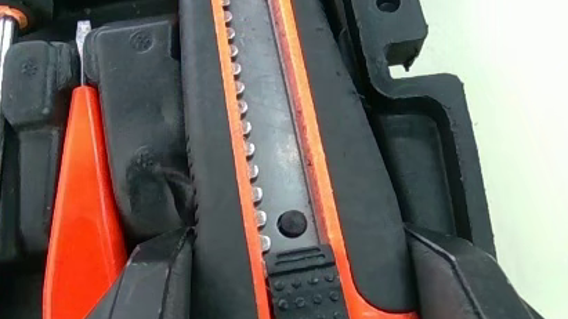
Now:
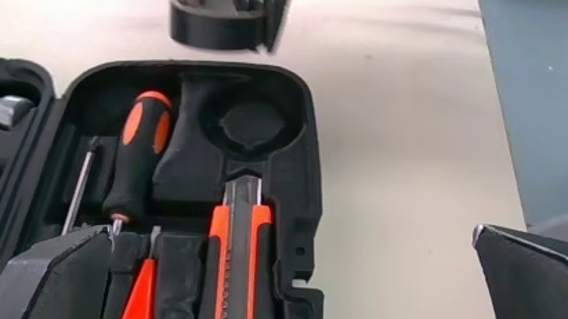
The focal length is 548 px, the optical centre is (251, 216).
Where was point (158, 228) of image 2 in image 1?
[86, 24]
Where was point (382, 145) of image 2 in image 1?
out of view
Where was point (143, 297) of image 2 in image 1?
[85, 162]
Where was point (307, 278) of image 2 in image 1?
[412, 56]
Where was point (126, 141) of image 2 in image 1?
out of view
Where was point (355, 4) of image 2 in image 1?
out of view
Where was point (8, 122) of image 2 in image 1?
out of view
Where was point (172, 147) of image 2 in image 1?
out of view
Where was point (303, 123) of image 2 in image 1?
out of view
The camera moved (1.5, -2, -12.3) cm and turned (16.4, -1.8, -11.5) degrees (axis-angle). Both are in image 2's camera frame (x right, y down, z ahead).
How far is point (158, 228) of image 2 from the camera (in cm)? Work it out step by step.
In image 1: (86, 24)
Lens distortion: small
With the camera's turn undone = (86, 24) rotated by (-16.4, 1.8, 11.5) degrees = (138, 163)
Parallax in y = 163 - 228 = -65 px
Pixels from centre = 163 - 216 = -53 px
Depth = (focal length · move down - pixels from centre · move ahead) / parallax = (548 · (-2) - (-53) · (-12.3)) / (-65) = (-1096 - 651.9) / (-65) = -1747.9 / (-65) = 26.9 cm
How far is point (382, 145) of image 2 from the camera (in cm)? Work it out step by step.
In image 1: out of view, so can't triangulate
Depth by eye ≈ 31.1 cm
